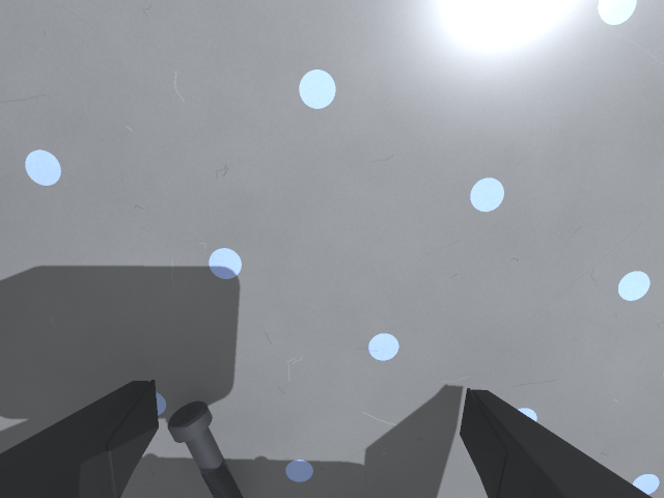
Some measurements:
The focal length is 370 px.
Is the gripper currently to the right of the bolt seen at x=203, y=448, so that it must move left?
Yes.

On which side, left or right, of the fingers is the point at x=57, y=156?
Left.

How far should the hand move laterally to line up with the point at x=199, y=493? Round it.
Left 0.04 metres.

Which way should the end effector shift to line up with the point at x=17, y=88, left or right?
Left.

